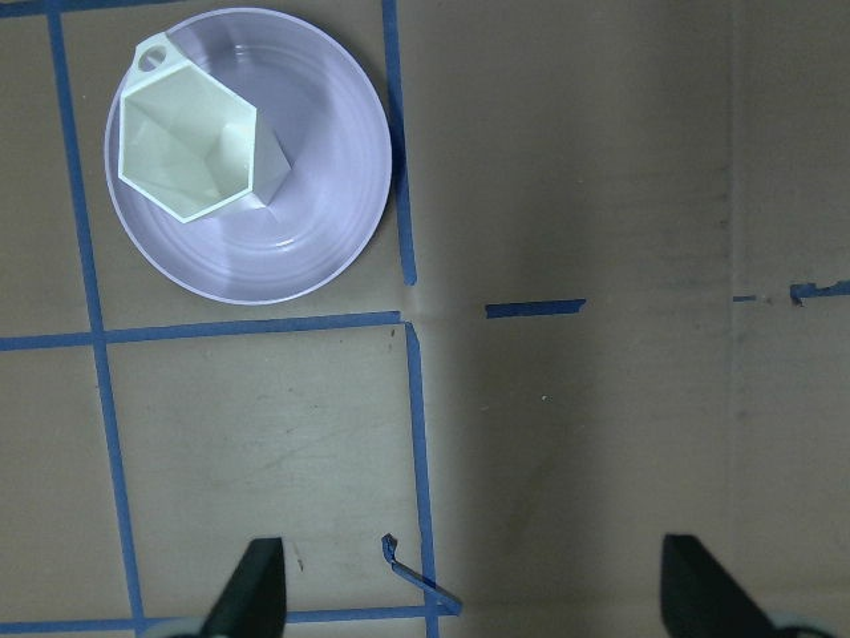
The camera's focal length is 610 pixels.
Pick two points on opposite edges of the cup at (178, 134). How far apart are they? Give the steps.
Physical span ~ 10.7 cm
Edge pixels: (124, 90), (263, 205)
Apparent span = sqrt((263 - 124)**2 + (205 - 90)**2) = 180 px
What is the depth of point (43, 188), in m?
0.455
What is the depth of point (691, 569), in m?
0.129
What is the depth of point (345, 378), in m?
0.470
